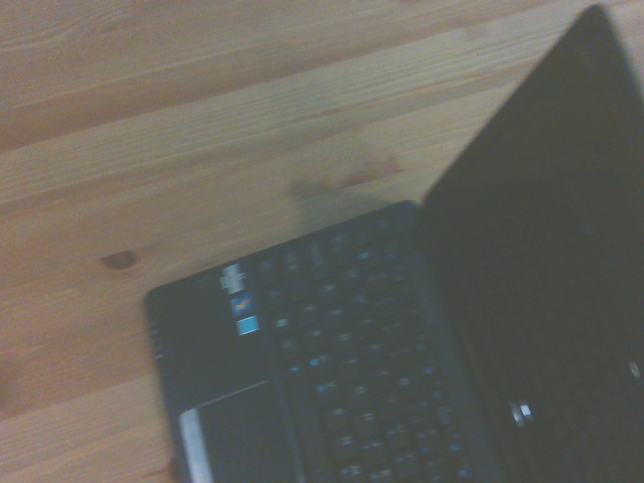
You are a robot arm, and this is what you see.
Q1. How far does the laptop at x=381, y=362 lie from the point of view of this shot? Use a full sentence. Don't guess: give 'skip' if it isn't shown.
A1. In camera coordinates, the laptop at x=381, y=362 has a depth of 39.7cm.

